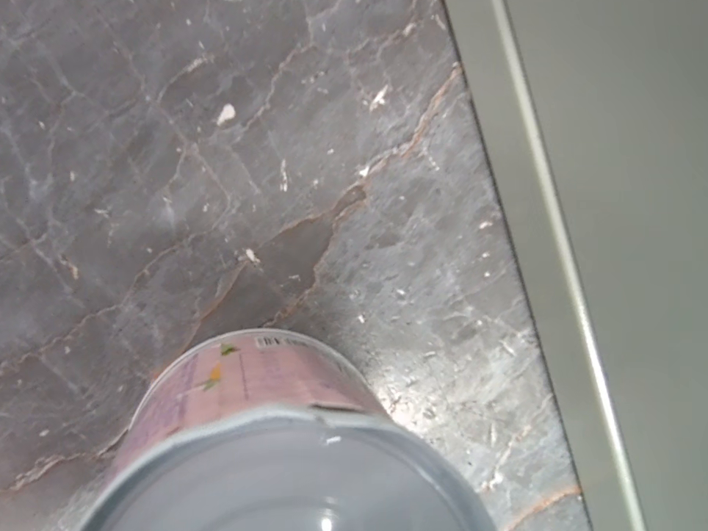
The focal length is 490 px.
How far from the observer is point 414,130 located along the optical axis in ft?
0.454

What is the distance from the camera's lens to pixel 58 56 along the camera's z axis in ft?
0.374

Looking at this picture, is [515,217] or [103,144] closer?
[103,144]

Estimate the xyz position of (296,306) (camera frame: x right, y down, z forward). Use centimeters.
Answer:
(-1.6, 1.0, 13.3)

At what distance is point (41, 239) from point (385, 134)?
0.093 m

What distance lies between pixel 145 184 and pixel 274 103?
0.039 meters

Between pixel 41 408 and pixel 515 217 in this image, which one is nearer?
pixel 41 408

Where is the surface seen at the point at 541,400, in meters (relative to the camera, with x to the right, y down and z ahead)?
(0.053, 0.037, 0.152)

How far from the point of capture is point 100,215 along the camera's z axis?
0.118m

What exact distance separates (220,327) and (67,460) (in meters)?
0.052

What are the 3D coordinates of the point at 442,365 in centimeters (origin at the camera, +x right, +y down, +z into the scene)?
(2.4, 2.7, 14.4)

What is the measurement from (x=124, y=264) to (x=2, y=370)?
0.133ft

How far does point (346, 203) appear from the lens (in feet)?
0.442

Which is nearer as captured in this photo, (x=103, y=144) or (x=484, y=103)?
(x=103, y=144)

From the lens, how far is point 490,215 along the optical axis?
14.5 centimetres

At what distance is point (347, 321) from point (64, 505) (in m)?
0.089

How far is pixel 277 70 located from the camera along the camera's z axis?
0.420ft

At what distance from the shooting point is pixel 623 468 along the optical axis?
0.513ft

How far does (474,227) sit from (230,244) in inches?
2.65

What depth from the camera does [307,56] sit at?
13.0cm

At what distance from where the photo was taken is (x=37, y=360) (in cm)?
11.6
